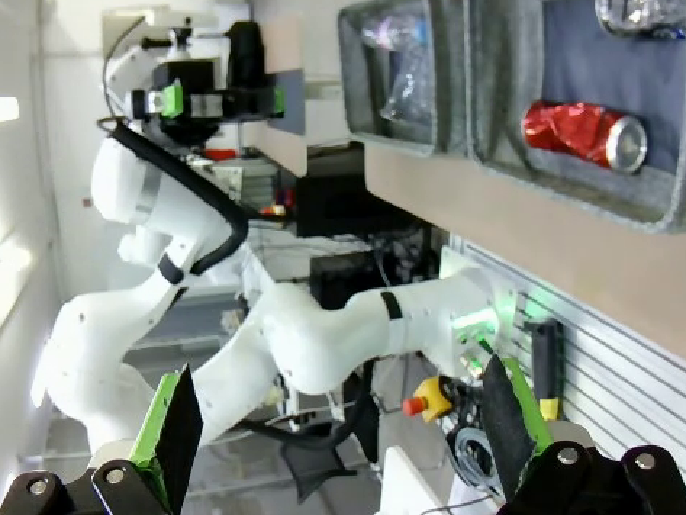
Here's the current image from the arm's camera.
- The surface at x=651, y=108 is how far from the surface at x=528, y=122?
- 5.4 inches
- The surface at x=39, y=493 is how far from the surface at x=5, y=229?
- 169.7 inches
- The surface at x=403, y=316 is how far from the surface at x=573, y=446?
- 29.7 inches
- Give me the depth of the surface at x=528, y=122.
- 19.8 inches
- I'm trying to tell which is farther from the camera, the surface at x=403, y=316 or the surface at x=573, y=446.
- the surface at x=403, y=316
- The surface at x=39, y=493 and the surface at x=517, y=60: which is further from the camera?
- the surface at x=517, y=60
